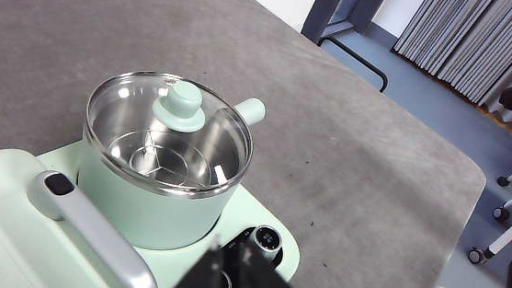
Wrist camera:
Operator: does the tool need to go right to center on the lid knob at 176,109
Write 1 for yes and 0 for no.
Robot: 0
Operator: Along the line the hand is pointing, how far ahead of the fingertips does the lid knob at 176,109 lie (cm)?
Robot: 24.8
